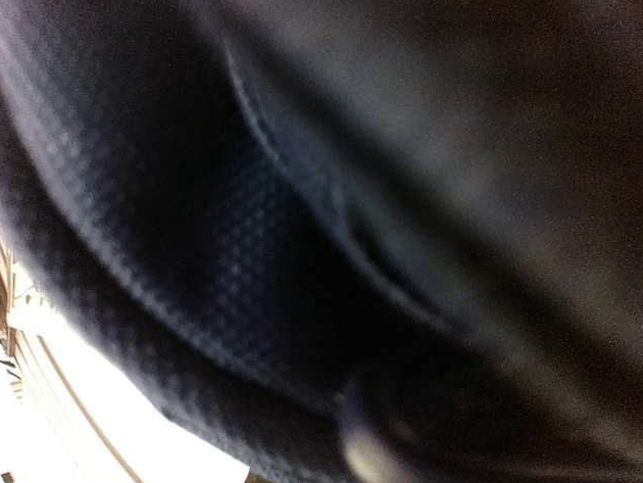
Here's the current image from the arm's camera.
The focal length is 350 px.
What's the camera's distance to pixel (61, 350)?
=> about 25.5 centimetres
delta depth pixel (90, 444) vs pixel (251, 440)?
=> about 17.4 centimetres
How far does pixel (251, 440) sit from pixel (212, 462)?
=> about 16.2 centimetres
As seen in the photo, which lies farther from the camera: pixel (72, 435) or pixel (212, 465)?
=> pixel (72, 435)
depth of pixel (83, 369)
=> about 23.6 centimetres
What's the 3D distance pixel (90, 444) to pixel (72, 435)?
=> about 3.4 centimetres
Range to pixel (212, 462)?
=> about 17.5 centimetres
What's the spatial distance between pixel (83, 369) and pixel (61, 350)?
=> about 4.6 centimetres
